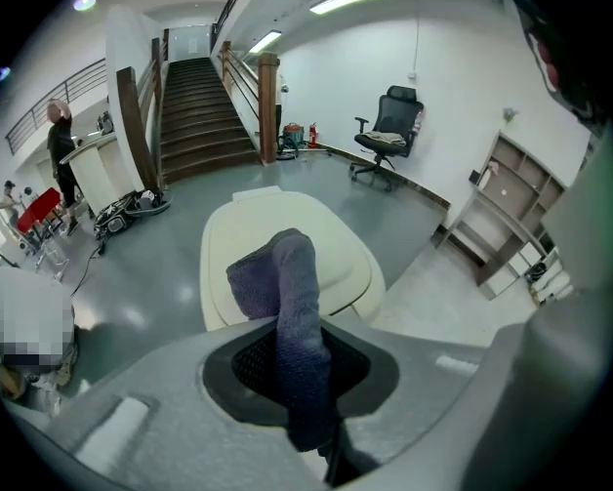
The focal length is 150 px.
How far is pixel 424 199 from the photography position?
134.7 cm

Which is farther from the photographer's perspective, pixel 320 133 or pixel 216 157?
pixel 320 133

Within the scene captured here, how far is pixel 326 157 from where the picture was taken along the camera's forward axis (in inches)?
80.87

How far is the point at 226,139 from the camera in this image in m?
1.523

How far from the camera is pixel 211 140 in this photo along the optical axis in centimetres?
143.1

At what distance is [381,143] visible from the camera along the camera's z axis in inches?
44.70

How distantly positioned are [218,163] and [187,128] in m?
0.858

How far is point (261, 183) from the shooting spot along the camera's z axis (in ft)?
4.050

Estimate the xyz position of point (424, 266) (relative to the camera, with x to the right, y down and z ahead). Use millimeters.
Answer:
(999, 185, 1062)

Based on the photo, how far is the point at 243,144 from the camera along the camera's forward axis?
63.36 inches

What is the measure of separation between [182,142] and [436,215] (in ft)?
9.770

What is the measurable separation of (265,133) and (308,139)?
4.538 ft

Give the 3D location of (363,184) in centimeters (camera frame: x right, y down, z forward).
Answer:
(58.7, -61.9, 139.4)

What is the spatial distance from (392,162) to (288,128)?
1.646 metres

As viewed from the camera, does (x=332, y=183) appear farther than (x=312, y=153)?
No

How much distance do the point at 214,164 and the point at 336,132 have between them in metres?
1.914

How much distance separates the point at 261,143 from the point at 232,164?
42.8 cm

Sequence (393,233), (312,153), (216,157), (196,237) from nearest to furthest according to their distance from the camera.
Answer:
(196,237) < (393,233) < (216,157) < (312,153)

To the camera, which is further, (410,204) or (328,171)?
(328,171)

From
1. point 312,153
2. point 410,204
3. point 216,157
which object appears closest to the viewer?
point 410,204

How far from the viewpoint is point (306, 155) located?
2.041m

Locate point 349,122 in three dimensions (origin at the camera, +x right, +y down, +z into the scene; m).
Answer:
(0.659, -1.833, 1.772)

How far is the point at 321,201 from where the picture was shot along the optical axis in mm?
1067
